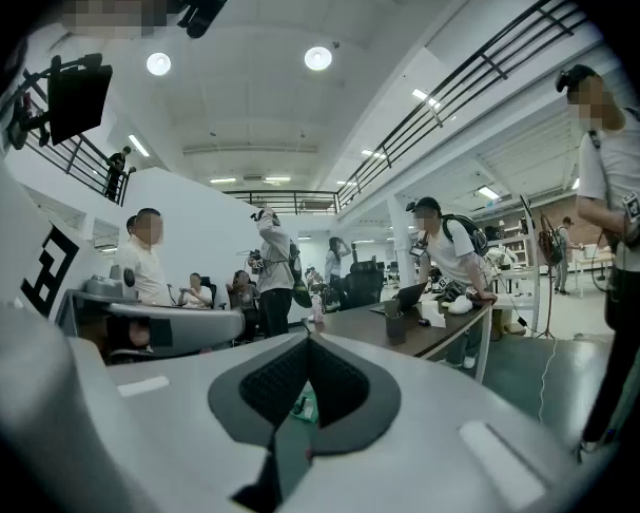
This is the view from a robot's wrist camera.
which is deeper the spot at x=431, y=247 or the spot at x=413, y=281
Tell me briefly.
The farther one is the spot at x=413, y=281.
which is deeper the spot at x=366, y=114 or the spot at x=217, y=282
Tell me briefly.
The farther one is the spot at x=366, y=114.
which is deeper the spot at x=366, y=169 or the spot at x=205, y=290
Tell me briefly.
The farther one is the spot at x=366, y=169.
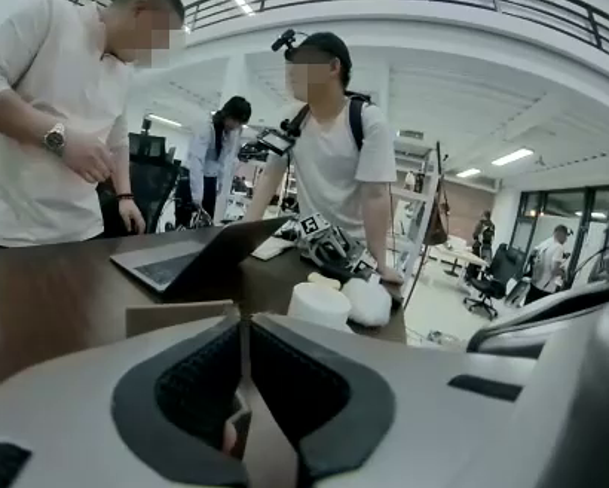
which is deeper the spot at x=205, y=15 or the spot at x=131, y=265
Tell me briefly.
The farther one is the spot at x=205, y=15.
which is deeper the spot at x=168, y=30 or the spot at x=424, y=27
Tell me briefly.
The farther one is the spot at x=424, y=27.
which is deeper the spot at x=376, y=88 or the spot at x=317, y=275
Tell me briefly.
The farther one is the spot at x=376, y=88.
